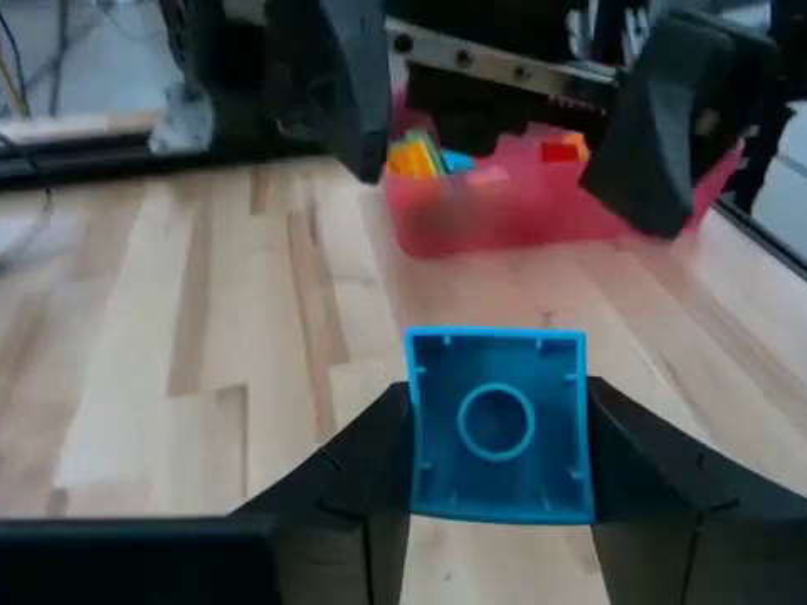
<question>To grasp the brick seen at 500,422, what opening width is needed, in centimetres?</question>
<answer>3.0 centimetres</answer>
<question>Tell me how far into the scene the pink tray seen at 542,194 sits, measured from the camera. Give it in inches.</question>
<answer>14.3 inches</answer>
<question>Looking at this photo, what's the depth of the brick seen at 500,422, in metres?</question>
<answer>0.087 metres</answer>
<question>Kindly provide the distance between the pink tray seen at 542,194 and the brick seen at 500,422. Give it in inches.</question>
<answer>11.7 inches</answer>
